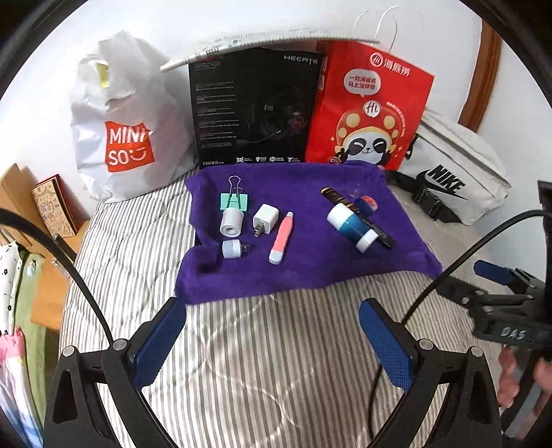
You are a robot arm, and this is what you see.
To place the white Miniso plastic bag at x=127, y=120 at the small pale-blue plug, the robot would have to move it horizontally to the right in the image.
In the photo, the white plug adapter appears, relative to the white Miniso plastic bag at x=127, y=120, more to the right.
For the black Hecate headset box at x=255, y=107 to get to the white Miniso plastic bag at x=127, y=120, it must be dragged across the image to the left.
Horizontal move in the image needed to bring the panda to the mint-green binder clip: left.
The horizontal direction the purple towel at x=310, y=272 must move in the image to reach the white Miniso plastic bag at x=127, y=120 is left.
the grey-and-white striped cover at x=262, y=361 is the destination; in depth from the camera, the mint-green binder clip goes closer
